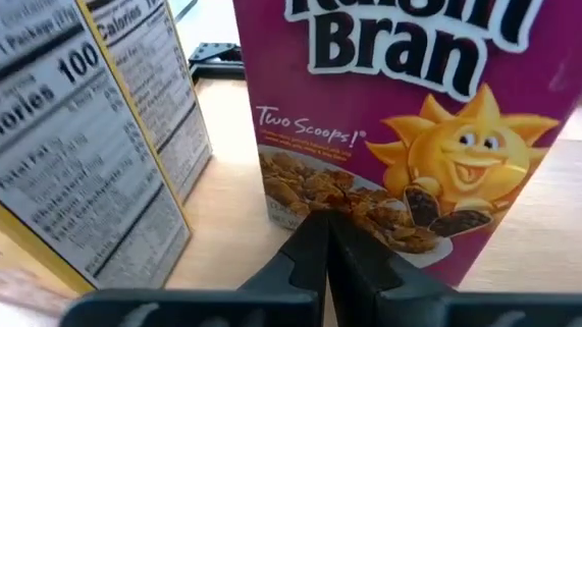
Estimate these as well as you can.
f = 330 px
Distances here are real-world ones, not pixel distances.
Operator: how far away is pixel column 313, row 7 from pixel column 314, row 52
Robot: About 0.4 inches
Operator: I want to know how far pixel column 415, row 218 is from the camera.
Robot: About 3.7 inches
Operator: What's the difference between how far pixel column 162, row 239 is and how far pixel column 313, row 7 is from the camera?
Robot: About 2.0 inches
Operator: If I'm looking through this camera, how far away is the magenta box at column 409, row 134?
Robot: About 3.0 inches
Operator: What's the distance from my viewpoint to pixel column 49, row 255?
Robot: About 2.9 inches
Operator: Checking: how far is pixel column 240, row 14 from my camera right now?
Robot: About 2.8 inches
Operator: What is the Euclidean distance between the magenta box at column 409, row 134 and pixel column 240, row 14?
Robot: About 1.8 inches
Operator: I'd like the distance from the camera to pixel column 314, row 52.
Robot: About 2.8 inches
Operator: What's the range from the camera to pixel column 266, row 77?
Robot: About 3.2 inches
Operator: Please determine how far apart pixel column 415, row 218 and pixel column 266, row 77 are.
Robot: About 2.2 inches
